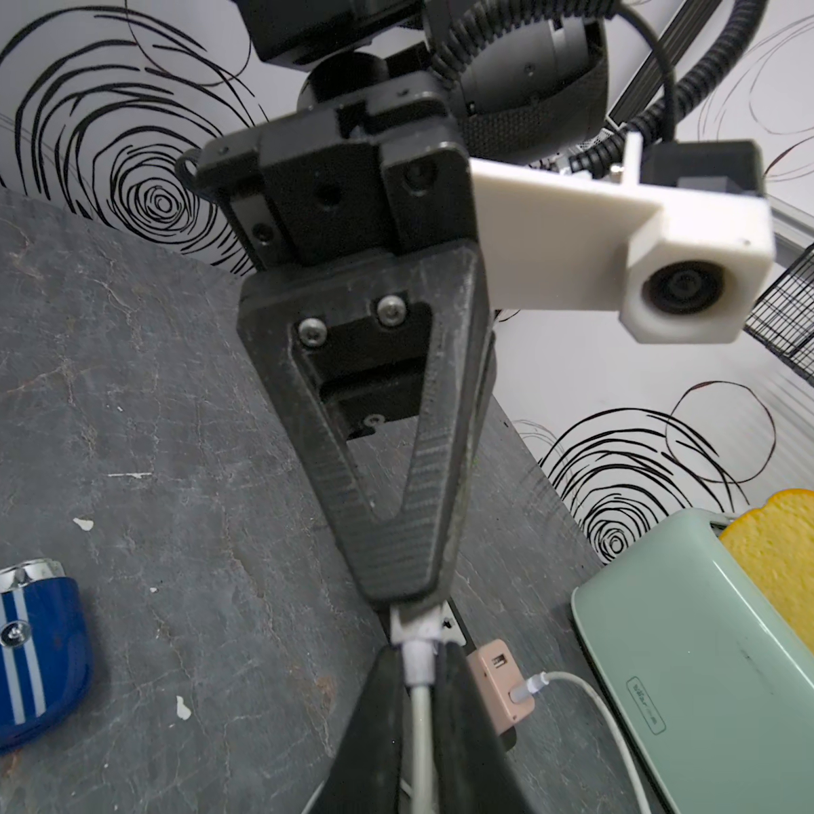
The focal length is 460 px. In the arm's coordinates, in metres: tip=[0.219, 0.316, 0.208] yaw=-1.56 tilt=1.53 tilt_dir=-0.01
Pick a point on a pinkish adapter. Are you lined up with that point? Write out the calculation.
Pinkish adapter: at (496, 681)
Going straight down, the gripper lands: below the picture
Error right in the picture ≈ 0.125 m
Error up in the picture ≈ 0.101 m
Picture right, in the arm's axes = (cos(yaw), sin(yaw)) = (cos(-1.56), sin(-1.56)) = (0.011, -1.000)
Picture up, in the arm's axes = (-sin(yaw), cos(yaw)) = (1.000, 0.011)
Move = error right × picture right + error up × picture up = 0.125 × (0.011, -1.000) + 0.101 × (1.000, 0.011) = (0.102, -0.124) m
Target = tip + move = (0.219, 0.316) + (0.102, -0.124) = (0.321, 0.192) m
Length of the move = √(0.102² + (-0.124)²) = 0.161 m
Lined up (within 0.02 m)? 0.161 ≥ 0.02, so no
